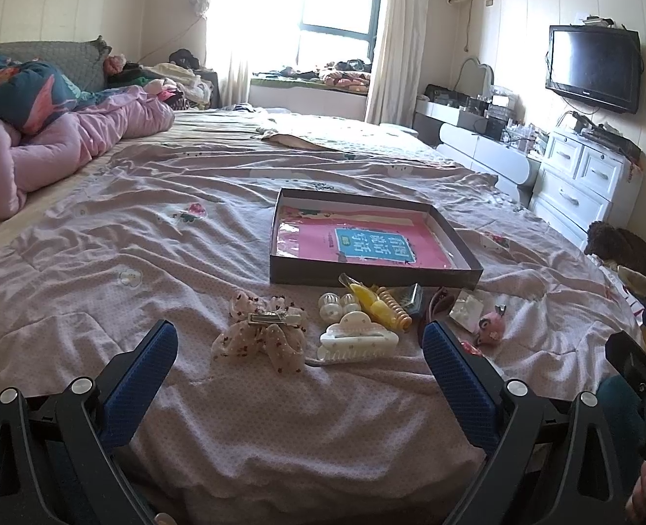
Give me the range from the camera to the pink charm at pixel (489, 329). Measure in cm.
30.3 centimetres from the camera.

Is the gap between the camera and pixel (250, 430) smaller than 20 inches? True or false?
True

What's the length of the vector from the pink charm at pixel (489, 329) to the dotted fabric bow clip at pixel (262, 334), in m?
My estimate is 0.249 metres.

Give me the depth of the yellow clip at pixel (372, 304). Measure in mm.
314 millimetres.

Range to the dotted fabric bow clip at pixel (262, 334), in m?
I'd estimate 0.258 metres.

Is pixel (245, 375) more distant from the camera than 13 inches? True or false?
False

